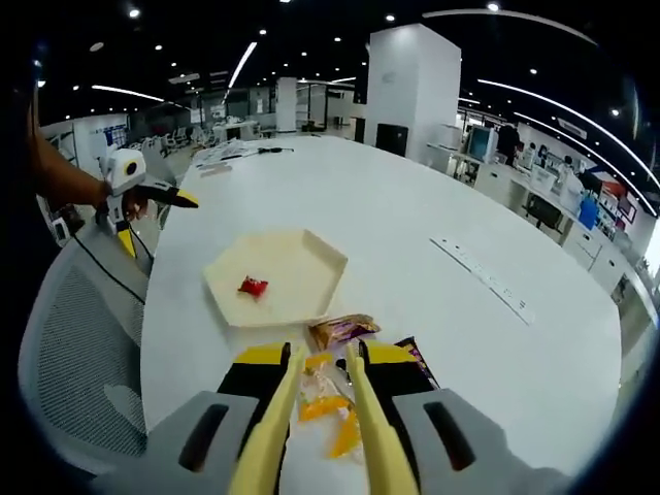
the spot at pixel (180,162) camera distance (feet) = 13.5
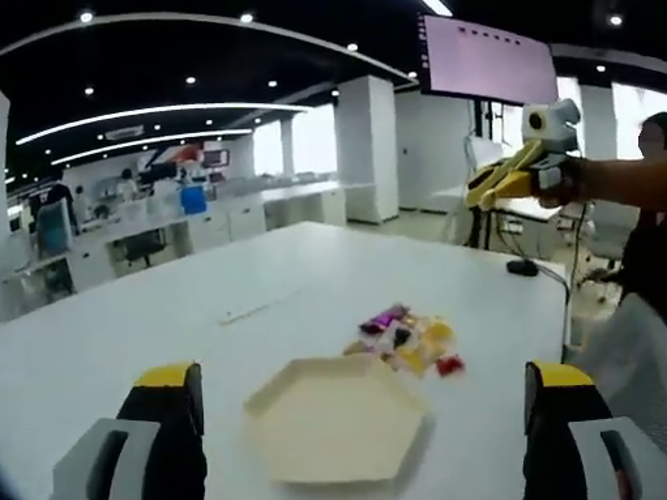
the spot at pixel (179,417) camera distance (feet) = 0.2
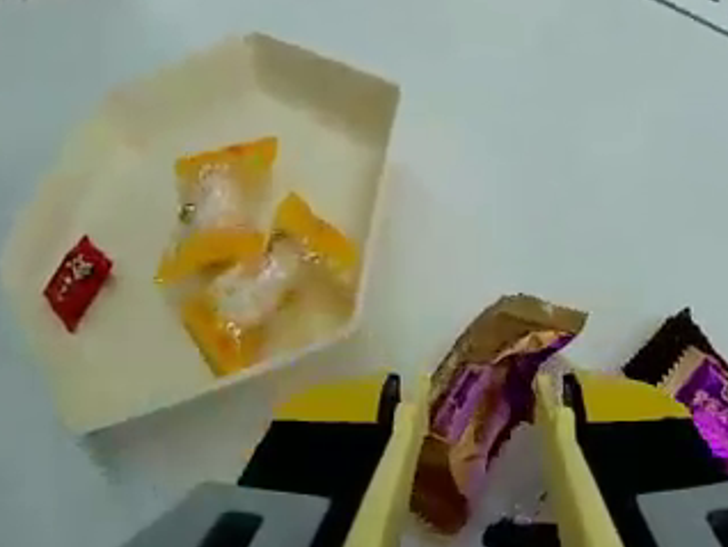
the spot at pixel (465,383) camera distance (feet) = 0.4
